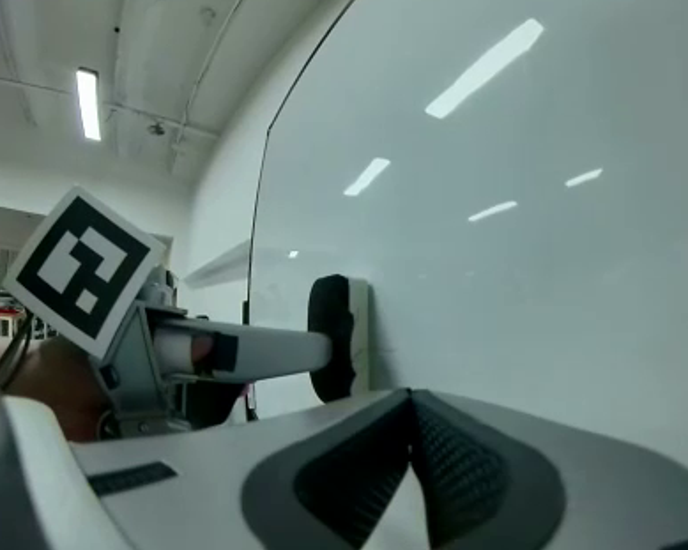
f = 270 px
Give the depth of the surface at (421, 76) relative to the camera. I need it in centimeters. 19.0 cm
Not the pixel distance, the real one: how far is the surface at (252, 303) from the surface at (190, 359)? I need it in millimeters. 627 mm
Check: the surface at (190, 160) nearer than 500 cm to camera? Yes
